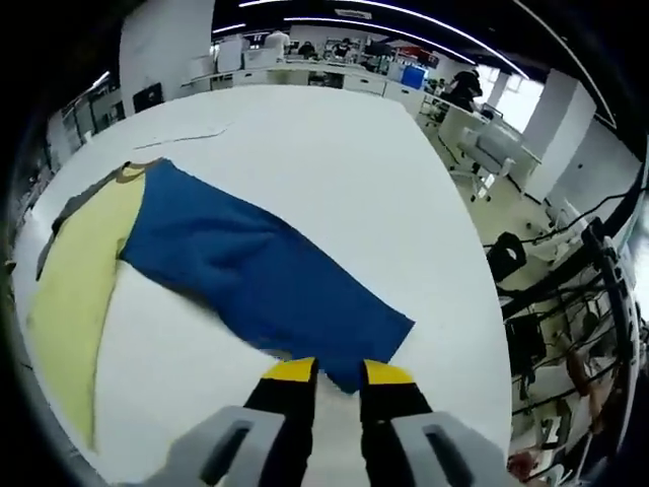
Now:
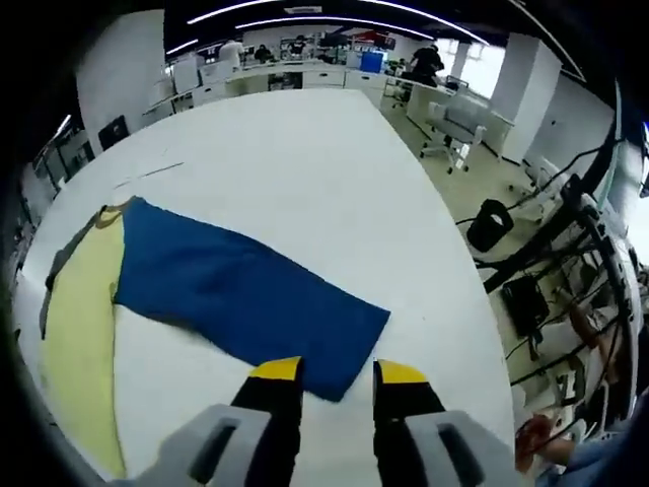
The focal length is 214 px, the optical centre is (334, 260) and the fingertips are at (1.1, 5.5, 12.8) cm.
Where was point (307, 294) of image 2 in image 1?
[329, 287]
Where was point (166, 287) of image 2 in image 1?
[179, 252]
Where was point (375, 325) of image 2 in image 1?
[396, 332]
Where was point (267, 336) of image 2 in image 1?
[278, 323]
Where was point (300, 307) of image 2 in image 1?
[319, 300]
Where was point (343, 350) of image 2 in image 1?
[358, 353]
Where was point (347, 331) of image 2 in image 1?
[366, 333]
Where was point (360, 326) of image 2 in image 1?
[380, 330]
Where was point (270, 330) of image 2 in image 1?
[282, 317]
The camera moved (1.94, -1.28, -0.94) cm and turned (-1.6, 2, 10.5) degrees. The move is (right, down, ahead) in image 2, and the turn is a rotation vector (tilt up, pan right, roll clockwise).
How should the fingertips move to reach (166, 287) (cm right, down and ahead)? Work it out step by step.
In image 1: (179, 252)
Lens distortion: too large to triangulate
Estimated depth ≈ 17.9 cm
Right of the camera ≈ -18.2 cm
Down from the camera ≈ 2.9 cm
From the fingertips = (right, down, depth) - fingertips = (-18.2, 2.9, 17.9) - (1.1, 5.5, 12.8) = (-19.3, -2.6, 5.1) cm
Between the fingers? no
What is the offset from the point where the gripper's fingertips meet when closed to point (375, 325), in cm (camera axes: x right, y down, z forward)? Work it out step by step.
In image 1: (396, 332)
Lens distortion: too large to triangulate
Estimated depth ≈ 17.5 cm
Right of the camera ≈ 3.6 cm
Down from the camera ≈ 5.5 cm
From the fingertips = (right, down, depth) - fingertips = (3.6, 5.5, 17.5) - (1.1, 5.5, 12.8) = (2.5, 0.0, 4.7) cm
Between the fingers? no
